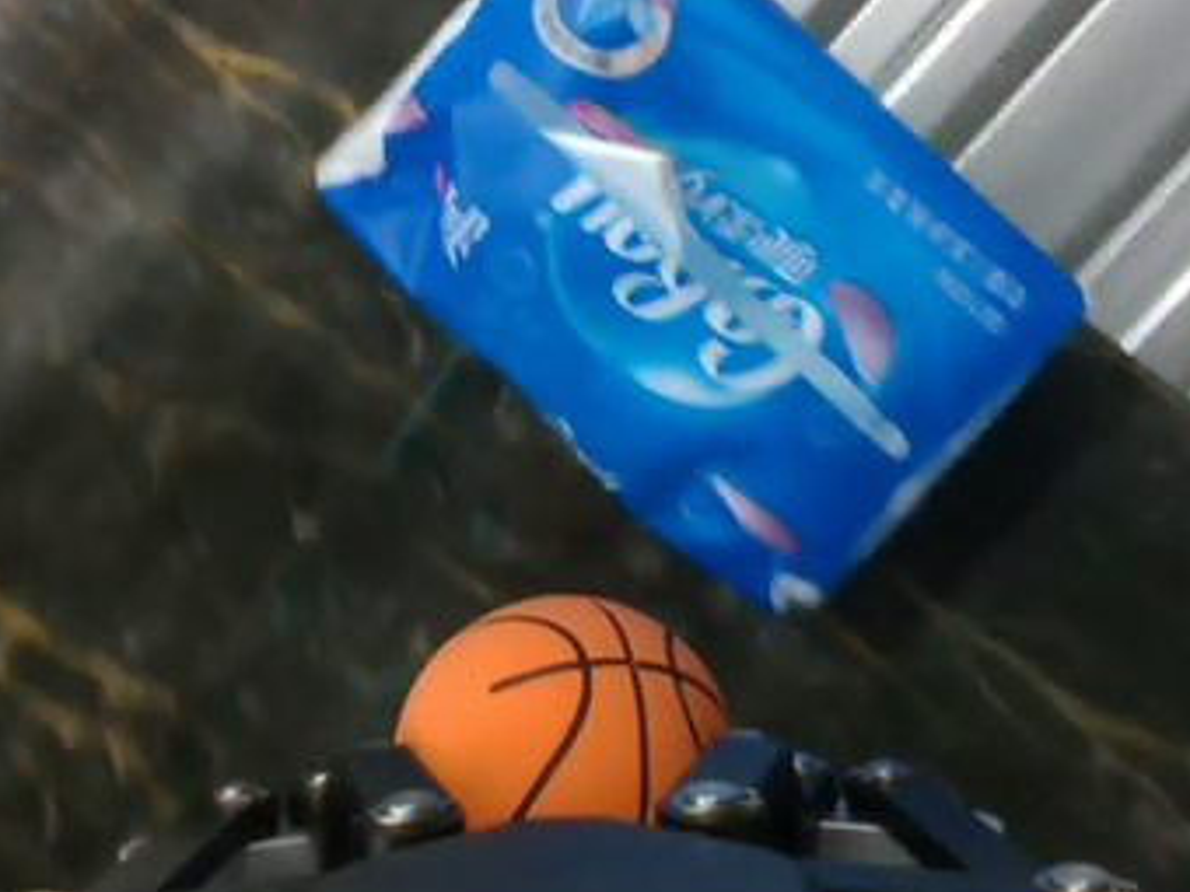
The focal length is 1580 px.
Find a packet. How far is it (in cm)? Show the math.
Position in the image: (642, 197)
Opposite edges: (448, 17), (936, 474)
Span in pixels = sqrt((936 - 448)^2 + (474 - 17)^2) = 669 px
True span ≈ 13.7 cm
Depth = focal length * true span / span in pixels = 1580 * 13.7 / 669 = 32.4 cm
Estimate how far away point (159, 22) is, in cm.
37.0
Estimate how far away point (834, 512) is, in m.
0.325
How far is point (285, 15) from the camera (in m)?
0.369
